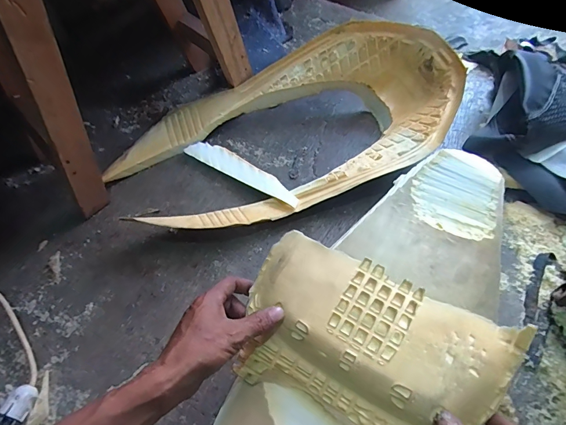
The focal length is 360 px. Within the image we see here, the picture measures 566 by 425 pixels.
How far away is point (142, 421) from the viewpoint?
307mm

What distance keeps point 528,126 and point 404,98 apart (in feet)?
0.773

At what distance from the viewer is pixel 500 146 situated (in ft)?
2.214

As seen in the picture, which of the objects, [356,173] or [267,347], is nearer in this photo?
[267,347]

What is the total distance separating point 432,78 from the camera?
2.354 ft

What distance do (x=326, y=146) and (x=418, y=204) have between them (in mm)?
309

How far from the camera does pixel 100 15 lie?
3.212ft

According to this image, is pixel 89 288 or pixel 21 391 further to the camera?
pixel 89 288

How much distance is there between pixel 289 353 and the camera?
0.399 m

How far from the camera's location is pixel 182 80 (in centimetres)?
88.8

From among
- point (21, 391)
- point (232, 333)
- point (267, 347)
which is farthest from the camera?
point (21, 391)

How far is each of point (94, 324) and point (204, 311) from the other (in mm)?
333

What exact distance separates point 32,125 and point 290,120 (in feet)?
1.710

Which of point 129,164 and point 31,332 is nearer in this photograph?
point 31,332

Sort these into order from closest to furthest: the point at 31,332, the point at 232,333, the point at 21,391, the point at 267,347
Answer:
the point at 232,333
the point at 267,347
the point at 21,391
the point at 31,332

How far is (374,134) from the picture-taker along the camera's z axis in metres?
0.782

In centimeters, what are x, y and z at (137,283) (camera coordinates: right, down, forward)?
(-24.9, 12.1, 62.1)

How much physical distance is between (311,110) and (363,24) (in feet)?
0.662

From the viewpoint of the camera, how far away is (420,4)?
1236 millimetres

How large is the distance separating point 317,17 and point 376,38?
338mm

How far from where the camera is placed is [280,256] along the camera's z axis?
1.368ft

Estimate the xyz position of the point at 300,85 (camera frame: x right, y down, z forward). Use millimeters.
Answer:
(37, -270, 771)

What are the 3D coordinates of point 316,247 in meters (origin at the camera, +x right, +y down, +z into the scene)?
(0.039, 0.040, 0.420)
